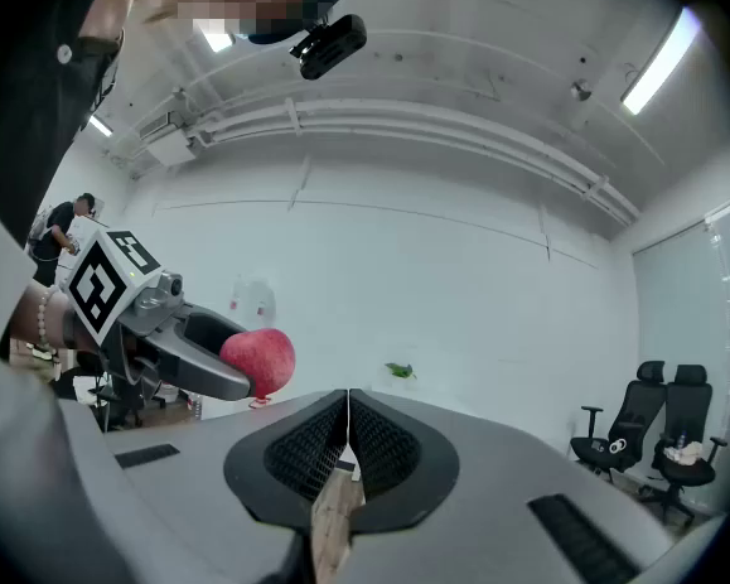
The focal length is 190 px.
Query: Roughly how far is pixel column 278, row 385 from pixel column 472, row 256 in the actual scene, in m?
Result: 1.60 meters or so.
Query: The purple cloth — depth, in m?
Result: I don't see any purple cloth in this image.
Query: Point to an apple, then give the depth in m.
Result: column 261, row 360, 0.15 meters
